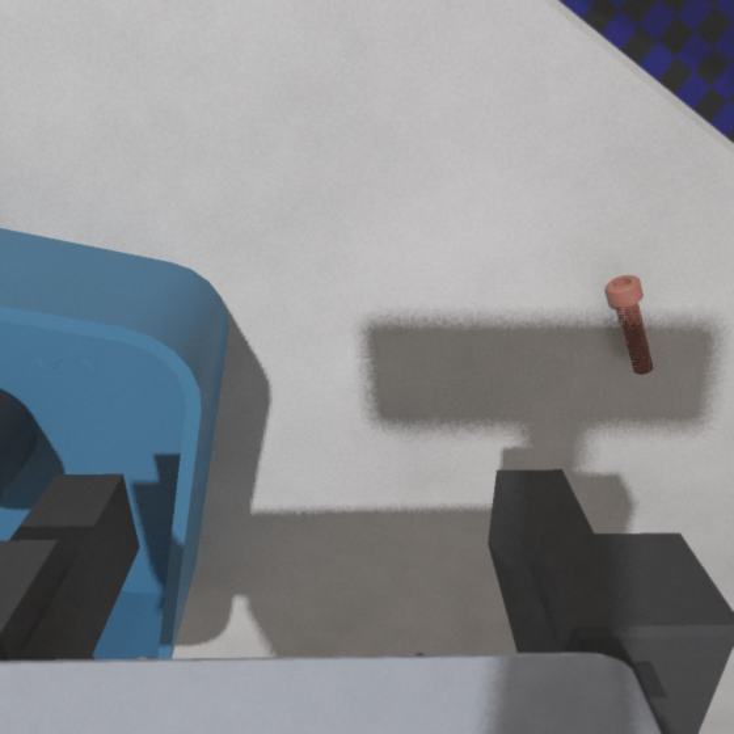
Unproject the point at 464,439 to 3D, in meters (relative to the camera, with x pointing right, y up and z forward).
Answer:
(0.028, -0.020, 0.170)

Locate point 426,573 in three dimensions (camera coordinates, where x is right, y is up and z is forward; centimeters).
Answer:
(1.9, -6.7, 19.5)

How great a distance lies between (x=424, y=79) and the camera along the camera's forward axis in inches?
4.94

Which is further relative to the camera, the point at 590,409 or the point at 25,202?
the point at 590,409

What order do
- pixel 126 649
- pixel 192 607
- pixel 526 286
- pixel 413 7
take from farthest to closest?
pixel 192 607 > pixel 126 649 > pixel 526 286 > pixel 413 7

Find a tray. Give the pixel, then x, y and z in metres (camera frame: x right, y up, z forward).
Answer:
[117, 406], at (-0.064, -0.010, 0.156)

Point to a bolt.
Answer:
[631,320]

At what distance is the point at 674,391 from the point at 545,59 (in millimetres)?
94

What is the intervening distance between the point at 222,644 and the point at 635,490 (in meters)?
0.144

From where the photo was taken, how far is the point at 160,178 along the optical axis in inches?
5.21

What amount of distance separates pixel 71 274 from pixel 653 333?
5.48 inches

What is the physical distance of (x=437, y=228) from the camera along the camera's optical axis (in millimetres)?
141

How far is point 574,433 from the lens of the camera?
0.171 metres

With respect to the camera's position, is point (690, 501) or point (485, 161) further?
point (690, 501)

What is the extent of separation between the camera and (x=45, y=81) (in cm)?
12.2

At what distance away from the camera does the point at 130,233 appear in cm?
13.8

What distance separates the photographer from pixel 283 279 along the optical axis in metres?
0.145

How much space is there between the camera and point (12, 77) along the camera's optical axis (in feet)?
0.399

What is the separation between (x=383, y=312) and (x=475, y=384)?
0.108ft
